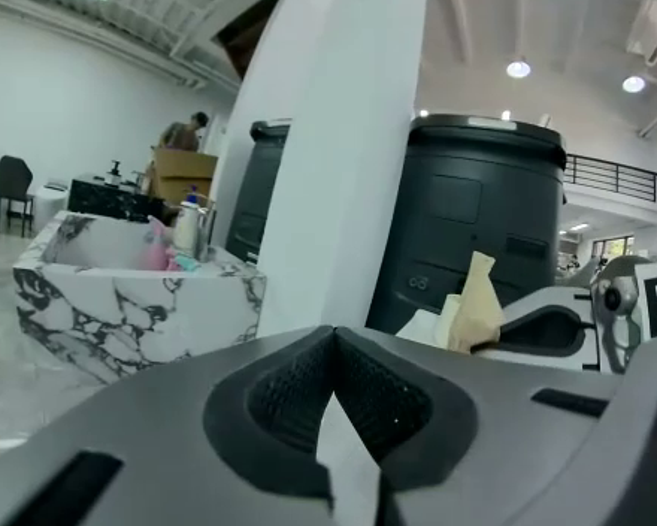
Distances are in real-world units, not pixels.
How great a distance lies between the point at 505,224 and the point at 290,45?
1.43 m

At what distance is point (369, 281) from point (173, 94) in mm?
3854

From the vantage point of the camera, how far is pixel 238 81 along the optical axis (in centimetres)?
237.3

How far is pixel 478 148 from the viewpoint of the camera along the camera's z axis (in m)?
0.50

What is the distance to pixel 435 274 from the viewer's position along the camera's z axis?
589 millimetres

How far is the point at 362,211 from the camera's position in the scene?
444 millimetres

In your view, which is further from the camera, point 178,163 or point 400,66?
point 178,163

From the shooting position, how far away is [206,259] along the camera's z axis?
583 millimetres

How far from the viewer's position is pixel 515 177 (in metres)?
0.47

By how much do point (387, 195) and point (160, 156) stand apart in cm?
145.6

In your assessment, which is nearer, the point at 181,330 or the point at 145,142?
the point at 181,330

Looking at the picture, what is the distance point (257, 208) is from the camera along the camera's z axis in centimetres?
91.7

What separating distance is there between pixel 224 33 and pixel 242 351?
3068 mm

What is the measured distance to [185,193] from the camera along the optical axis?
1270 millimetres

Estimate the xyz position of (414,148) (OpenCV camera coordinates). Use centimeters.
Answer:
(26.6, -34.2, 60.2)

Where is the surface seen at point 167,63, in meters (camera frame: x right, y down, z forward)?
(-2.226, -2.556, 1.890)

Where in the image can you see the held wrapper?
(478, 299)

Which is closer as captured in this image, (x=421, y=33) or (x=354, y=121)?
(x=354, y=121)
